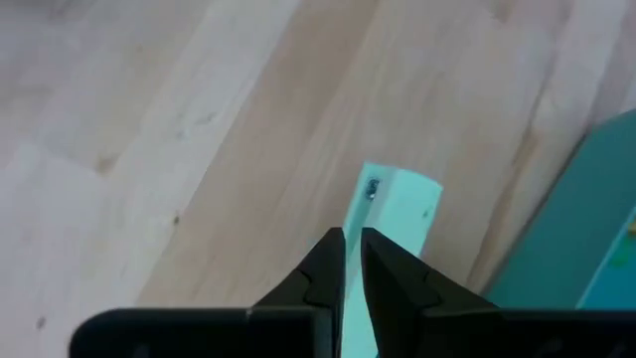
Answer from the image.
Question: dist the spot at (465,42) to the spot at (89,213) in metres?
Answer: about 0.270 m

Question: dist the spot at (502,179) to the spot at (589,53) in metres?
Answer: about 0.136 m

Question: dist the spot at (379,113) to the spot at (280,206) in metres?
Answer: about 0.090 m

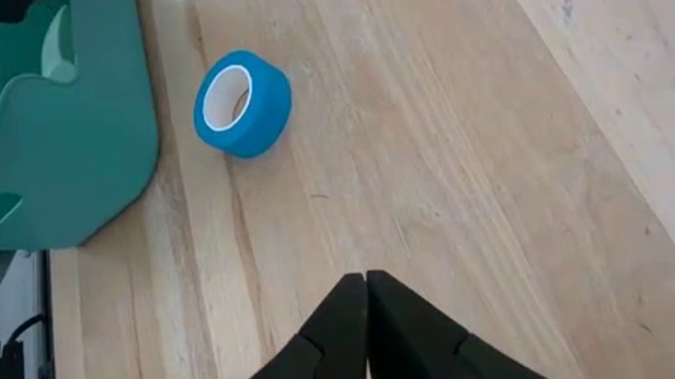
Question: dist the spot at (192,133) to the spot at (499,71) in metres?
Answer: about 0.215 m

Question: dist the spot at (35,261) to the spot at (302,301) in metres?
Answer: about 0.310 m

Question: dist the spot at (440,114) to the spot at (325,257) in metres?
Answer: about 0.094 m

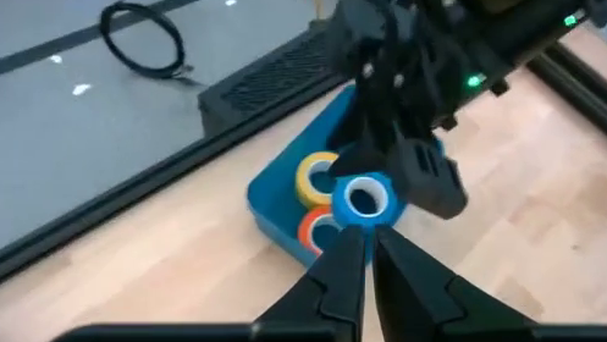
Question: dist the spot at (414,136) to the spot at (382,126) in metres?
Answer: about 0.022 m

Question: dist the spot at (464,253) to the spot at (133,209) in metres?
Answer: about 0.349 m

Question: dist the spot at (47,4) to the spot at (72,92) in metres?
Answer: about 0.468 m

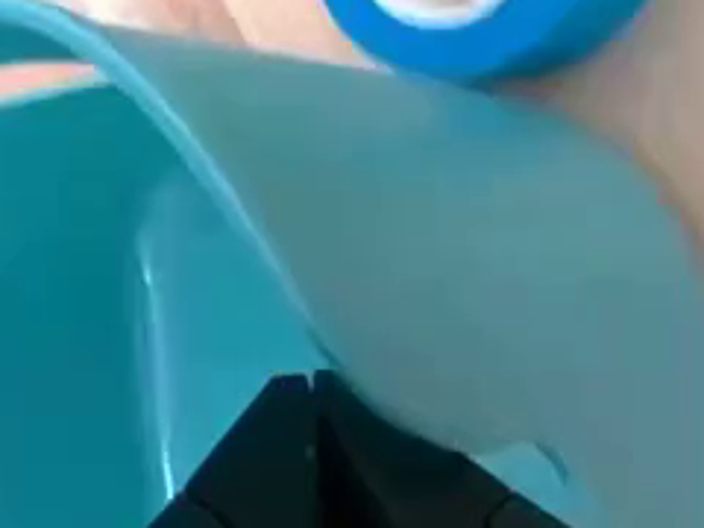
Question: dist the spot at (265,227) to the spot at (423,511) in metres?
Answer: about 0.031 m

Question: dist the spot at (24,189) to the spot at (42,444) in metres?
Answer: about 0.074 m

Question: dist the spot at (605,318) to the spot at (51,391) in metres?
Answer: about 0.165 m

